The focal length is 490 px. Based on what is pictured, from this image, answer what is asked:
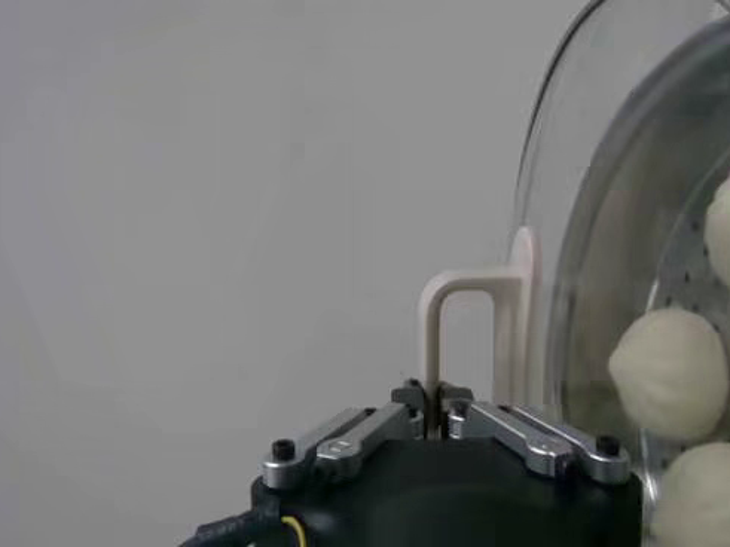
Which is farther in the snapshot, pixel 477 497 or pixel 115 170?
pixel 115 170

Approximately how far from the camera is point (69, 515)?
0.544 m

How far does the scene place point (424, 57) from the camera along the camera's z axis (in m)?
0.520

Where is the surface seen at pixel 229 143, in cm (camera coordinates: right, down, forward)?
(-14.3, -13.8, 53.4)

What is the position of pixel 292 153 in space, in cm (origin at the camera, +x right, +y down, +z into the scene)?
(-7.6, -12.7, 52.8)

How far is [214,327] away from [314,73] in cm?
29.0

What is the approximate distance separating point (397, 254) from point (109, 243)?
31.0 cm

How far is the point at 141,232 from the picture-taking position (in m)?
0.542

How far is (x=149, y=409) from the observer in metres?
0.537

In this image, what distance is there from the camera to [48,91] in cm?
55.1

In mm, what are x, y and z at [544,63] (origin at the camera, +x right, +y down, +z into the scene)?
(194, -227, 513)

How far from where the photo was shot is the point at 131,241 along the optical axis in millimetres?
543

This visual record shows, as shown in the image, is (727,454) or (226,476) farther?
(226,476)

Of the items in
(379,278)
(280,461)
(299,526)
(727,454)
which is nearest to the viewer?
(299,526)

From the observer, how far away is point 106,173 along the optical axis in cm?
54.6

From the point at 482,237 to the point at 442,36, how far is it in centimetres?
21.9

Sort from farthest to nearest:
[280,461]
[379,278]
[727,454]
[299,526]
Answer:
[379,278]
[727,454]
[280,461]
[299,526]

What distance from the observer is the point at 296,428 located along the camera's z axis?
527 millimetres

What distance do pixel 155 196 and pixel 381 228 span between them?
0.803 ft

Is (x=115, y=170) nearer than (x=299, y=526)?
No

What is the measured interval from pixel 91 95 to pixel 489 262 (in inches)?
18.32

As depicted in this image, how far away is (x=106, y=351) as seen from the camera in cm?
54.5

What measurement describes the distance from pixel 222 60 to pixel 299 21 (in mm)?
92
